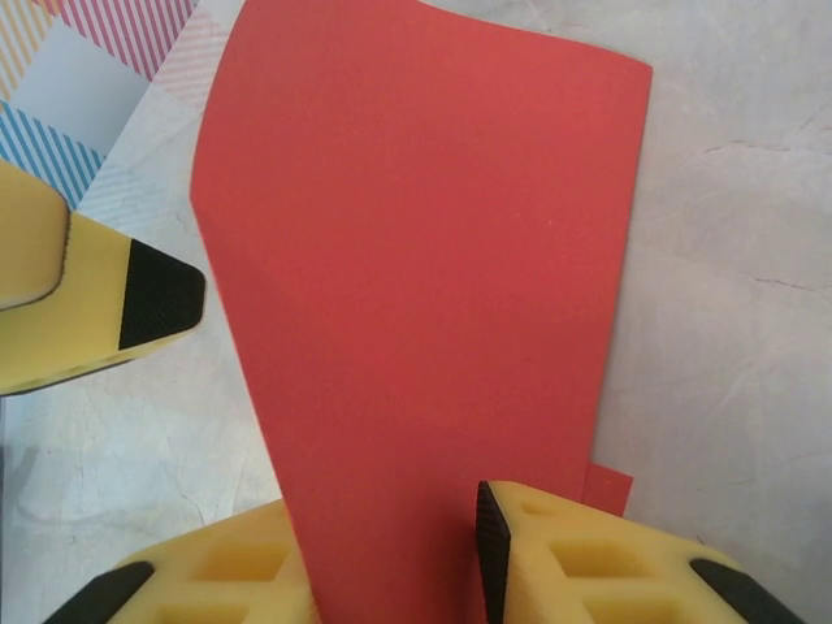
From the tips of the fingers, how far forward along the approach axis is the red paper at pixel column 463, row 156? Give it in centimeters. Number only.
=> 6.8
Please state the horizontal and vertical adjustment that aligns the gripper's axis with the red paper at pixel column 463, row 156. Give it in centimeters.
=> right by 1.2 / up by 5.1
